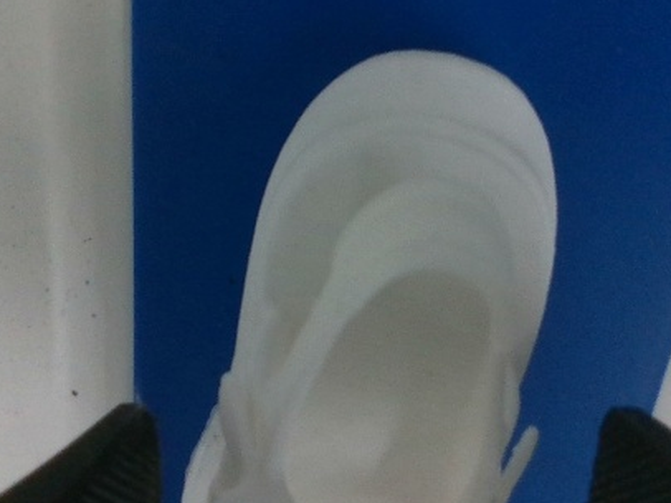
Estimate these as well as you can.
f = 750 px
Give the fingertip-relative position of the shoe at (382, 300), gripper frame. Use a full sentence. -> The TCP reaches the shoe at (382, 300) after a tool-frame translation of 0.3cm to the right, 2.1cm up and 2.1cm forward.
